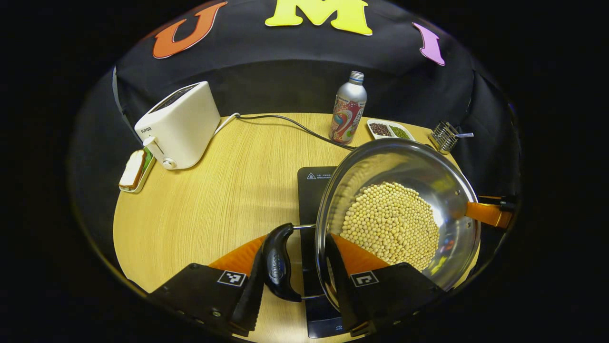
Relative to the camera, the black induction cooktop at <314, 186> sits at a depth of 20cm.
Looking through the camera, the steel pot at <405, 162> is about 18cm away.
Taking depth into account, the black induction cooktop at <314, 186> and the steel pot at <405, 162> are 14cm apart.
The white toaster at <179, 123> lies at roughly 19cm from the camera.
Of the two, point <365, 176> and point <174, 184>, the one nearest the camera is point <365, 176>.
